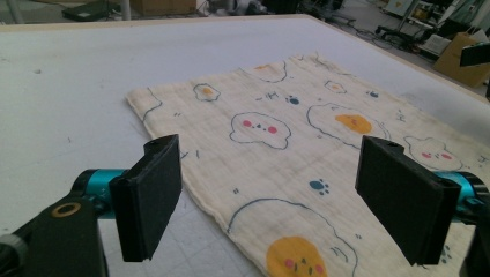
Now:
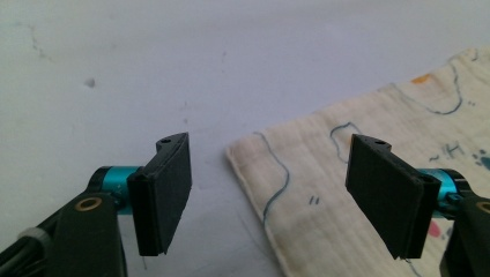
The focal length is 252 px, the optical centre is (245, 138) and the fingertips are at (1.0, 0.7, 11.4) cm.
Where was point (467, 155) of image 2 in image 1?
[280, 97]
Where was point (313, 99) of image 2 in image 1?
[185, 74]
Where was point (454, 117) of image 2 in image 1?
[279, 83]
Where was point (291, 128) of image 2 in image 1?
[168, 86]
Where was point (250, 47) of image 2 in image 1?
[149, 54]
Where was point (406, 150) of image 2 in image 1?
[242, 96]
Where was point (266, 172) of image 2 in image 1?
[147, 101]
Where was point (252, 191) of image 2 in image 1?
[138, 110]
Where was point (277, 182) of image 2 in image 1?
[154, 106]
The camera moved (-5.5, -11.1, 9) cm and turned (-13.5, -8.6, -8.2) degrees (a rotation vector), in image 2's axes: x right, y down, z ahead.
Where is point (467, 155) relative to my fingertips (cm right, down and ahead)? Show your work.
Same point in image 1: (280, 97)
Lens distortion: small
Corrected for the turn = (280, 97) rotated by (13.5, 8.6, 8.2) degrees = (334, 39)
Parallax in x = 334 - 467 = -133 px
Pixels from centre = 334 - 245 = 89 px
Depth = (focal length · move right - pixels from centre · move ahead) / parallax = (252 · (-5.5) - 89 · 9) / (-133) = (-1386 - 801) / (-133) = -2187 / (-133) = 16.4 cm
Right of the camera ≈ 14.6 cm
Down from the camera ≈ 1.1 cm
From the fingertips = (right, down, depth) - fingertips = (14.6, 1.1, 16.4) - (1.0, 0.7, 11.4) = (13.6, 0.4, 5.0) cm
Between the fingers? no
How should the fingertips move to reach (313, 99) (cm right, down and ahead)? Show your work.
Same point in image 1: (185, 74)
Lens distortion: small
Corrected for the turn = (185, 74) rotated by (13.5, 8.6, 8.2) degrees = (235, 2)
Parallax in y = 2 - 99 = -97 px
Pixels from centre = 2 - 138 = -136 px
Depth = (focal length · move down - pixels from centre · move ahead) / parallax = (252 · (-11.1) - (-136) · 9) / (-97) = (-2797.2 - (-1224)) / (-97) = -1573.2 / (-97) = 16.2 cm
Right of the camera = (x - centre x) · depth / focal length = (313 - 245) · 16.2 / 252 = 4.4 cm
Down from the camera = (y - centre y) · depth / focal length = (99 - 138) · 16.2 / 252 = -2.5 cm
From the fingertips = (right, down, depth) - fingertips = (4.4, -2.5, 16.2) - (1.0, 0.7, 11.4) = (3.4, -3.2, 4.8) cm
Between the fingers? no
